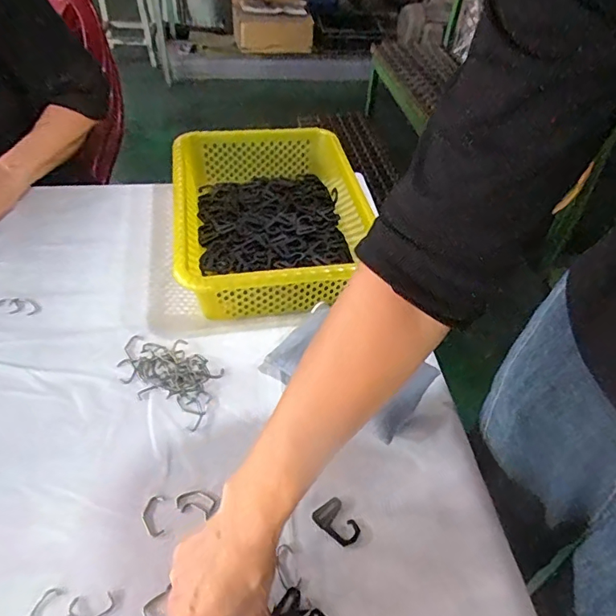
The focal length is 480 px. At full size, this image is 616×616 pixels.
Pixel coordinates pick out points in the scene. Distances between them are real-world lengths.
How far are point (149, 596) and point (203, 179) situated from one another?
600 mm

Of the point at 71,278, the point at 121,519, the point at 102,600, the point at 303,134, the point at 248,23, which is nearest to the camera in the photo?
the point at 102,600

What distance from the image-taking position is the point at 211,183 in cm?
79.6

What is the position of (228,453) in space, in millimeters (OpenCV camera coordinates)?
(-79, 145, 480)

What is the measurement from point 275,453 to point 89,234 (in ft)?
1.697

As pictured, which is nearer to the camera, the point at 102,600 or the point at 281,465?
the point at 281,465

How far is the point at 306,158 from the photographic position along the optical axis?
0.802 metres

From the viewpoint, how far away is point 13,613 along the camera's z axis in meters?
0.381

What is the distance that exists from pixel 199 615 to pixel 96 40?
1221 mm

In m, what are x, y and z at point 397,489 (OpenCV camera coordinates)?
(0.087, 0.175, 0.460)

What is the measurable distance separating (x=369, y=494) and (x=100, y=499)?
24.6cm

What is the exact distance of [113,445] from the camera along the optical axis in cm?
47.8

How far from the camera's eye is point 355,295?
0.308 meters

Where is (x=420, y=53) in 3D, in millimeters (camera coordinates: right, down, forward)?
(426, -958, 1797)

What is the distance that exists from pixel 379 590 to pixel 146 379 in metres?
0.316

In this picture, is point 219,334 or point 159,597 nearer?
point 159,597

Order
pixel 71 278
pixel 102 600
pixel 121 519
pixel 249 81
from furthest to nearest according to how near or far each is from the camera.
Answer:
1. pixel 249 81
2. pixel 71 278
3. pixel 121 519
4. pixel 102 600

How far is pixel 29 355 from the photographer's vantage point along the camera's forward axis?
0.550 meters

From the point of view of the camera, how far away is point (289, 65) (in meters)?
2.586

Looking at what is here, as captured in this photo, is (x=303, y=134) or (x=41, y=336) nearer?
(x=41, y=336)

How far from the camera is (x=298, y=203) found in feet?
2.432

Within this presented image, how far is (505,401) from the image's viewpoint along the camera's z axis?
0.462 meters

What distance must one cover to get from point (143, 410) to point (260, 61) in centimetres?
237.1
